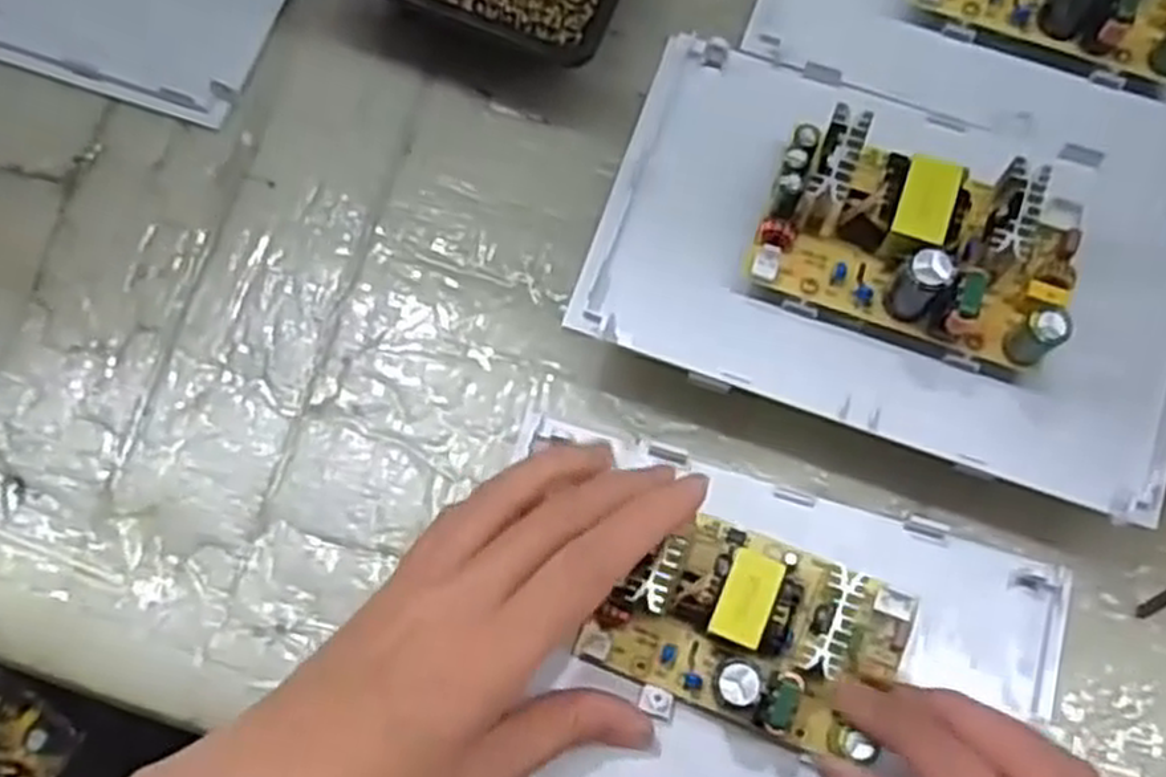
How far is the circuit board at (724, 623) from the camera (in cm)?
32.5
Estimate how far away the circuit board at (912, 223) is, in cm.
32.5
